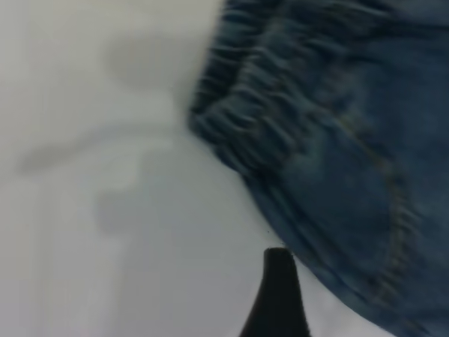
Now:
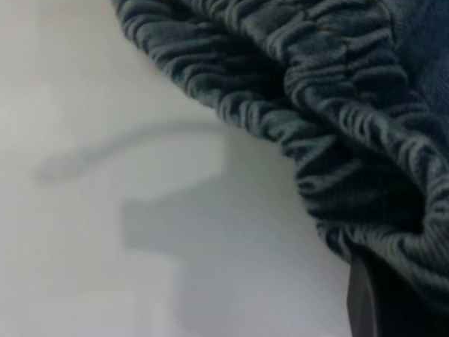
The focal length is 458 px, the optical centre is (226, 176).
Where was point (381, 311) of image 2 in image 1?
on the gripper
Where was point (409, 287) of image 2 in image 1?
on the gripper
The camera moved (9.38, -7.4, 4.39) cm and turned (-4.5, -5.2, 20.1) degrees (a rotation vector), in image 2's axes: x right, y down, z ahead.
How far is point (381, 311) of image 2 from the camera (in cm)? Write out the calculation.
Match in image 1: it moves with the camera, so can't triangulate
Depth by eye ≈ 9.4 cm
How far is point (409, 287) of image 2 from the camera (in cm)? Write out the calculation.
Match in image 1: it moves with the camera, so can't triangulate
Depth by eye ≈ 10.2 cm
